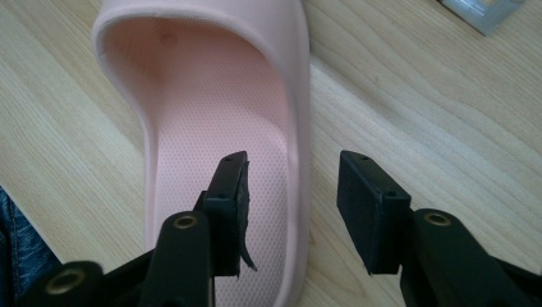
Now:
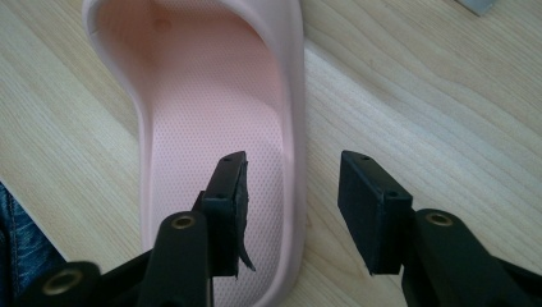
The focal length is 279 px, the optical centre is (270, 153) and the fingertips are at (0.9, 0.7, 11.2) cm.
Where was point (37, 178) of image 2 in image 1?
[41, 189]
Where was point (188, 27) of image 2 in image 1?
[194, 43]
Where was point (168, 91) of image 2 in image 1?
[173, 107]
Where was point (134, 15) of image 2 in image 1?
[142, 34]
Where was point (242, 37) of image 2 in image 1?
[247, 55]
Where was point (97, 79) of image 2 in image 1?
[103, 91]
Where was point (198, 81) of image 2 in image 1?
[204, 96]
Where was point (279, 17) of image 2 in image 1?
[286, 39]
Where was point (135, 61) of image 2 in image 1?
[141, 78]
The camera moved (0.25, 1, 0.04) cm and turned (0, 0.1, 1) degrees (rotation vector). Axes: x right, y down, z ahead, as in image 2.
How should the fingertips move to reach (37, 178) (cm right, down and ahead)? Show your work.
Same point in image 1: (41, 189)
Lens distortion: small
Corrected for the turn = (41, 189) rotated by (0, -0.1, -1) degrees = (41, 193)
Shift in y = 193 - 178 = 15 px
Pixels from centre = 193 - 153 = 40 px
Depth = (focal length * move down - pixels from centre * move ahead) / shift = (279 * 1 - 40 * 0.04) / 15 = (279 - 1.6) / 15 = 277.4 / 15 = 18.5 cm
Right of the camera ~ -15.6 cm
Down from the camera ~ 1.7 cm
From the fingertips = (right, down, depth) - fingertips = (-15.6, 1.7, 18.5) - (0.9, 0.7, 11.2) = (-16.5, 1.0, 7.3) cm
Between the fingers? no
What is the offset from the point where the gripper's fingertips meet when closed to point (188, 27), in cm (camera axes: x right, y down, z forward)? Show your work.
Same point in image 1: (194, 43)
Lens distortion: small
Corrected for the turn = (194, 43) rotated by (0, -0.1, -1) degrees = (192, 44)
Shift in y = 44 - 27 = 17 px
Pixels from centre = 44 - 153 = -109 px
Depth = (focal length * move down - pixels from centre * move ahead) / shift = (279 * 1 - (-109) * 0.04) / 17 = (279 - (-4.36)) / 17 = 283.36 / 17 = 16.7 cm
Right of the camera = (x - centre x) * depth / focal length = (188 - 270) * 16.7 / 279 = -4.9 cm
Down from the camera = (y - centre y) * depth / focal length = (27 - 153) * 16.7 / 279 = -7.5 cm
From the fingertips = (right, down, depth) - fingertips = (-4.9, -7.5, 16.7) - (0.9, 0.7, 11.2) = (-5.8, -8.2, 5.5) cm
Between the fingers? no
